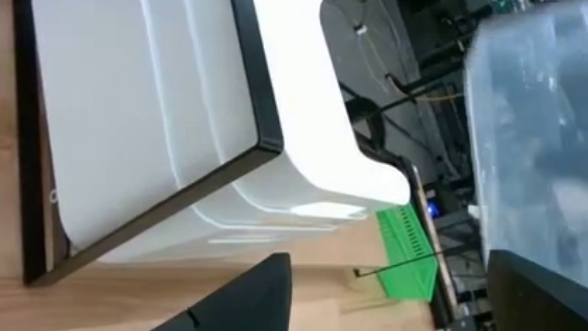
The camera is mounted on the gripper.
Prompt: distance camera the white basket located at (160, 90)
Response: 18.1cm

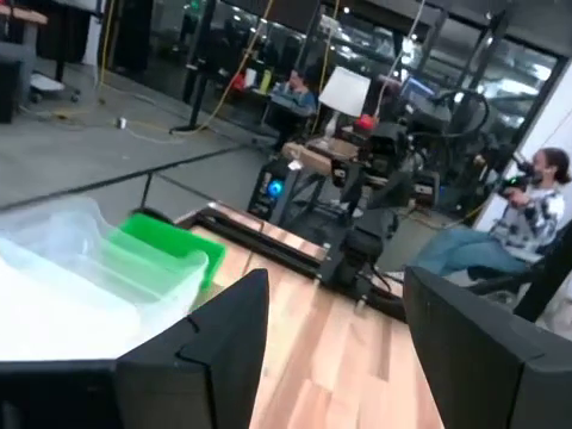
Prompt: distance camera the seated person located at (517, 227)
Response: 243.0cm

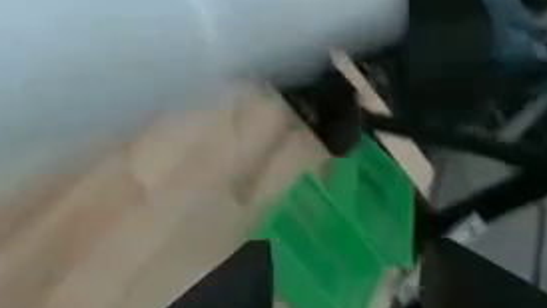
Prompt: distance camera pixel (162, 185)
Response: 63.5cm

